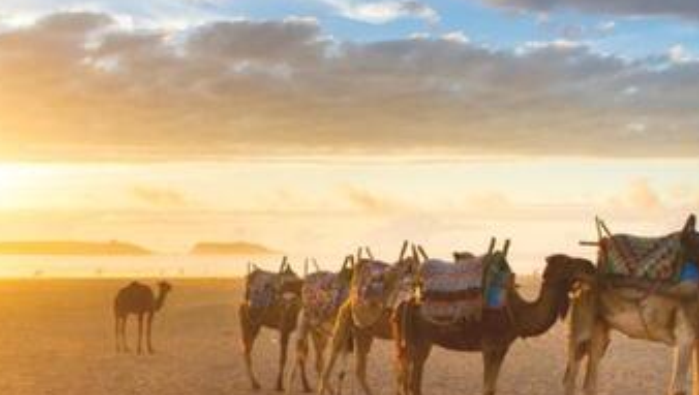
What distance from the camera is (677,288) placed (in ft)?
48.3

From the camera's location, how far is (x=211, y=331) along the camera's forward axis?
3842 cm

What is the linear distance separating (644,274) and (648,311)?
0.50 m

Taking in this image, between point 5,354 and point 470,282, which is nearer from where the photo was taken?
point 470,282

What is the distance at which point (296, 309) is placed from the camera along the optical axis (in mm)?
22050

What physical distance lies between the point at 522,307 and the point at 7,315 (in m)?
35.1

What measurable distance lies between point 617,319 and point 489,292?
1800mm

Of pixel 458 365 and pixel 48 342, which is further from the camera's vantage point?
pixel 48 342

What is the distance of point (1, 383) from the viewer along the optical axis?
75.5 ft

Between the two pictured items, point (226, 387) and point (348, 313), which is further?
point (226, 387)

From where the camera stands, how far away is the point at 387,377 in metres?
24.1

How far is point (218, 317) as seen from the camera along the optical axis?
44.3m

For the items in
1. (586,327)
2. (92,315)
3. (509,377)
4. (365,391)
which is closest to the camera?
(586,327)

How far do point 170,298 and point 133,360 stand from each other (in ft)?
94.0

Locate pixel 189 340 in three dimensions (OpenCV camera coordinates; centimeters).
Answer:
(-508, 452, 3533)

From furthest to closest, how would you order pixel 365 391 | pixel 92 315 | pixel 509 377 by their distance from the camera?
pixel 92 315 > pixel 509 377 > pixel 365 391

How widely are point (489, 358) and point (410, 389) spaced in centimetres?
129

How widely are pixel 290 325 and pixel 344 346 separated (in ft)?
12.1

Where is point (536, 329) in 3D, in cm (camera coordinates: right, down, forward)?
(262, 185, 1565)

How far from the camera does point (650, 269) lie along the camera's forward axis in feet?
48.9

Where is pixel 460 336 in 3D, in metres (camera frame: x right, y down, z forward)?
(1.60, 2.01, 16.16)

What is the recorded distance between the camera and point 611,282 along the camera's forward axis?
15392 millimetres

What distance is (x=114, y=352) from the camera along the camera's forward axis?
31.2 m
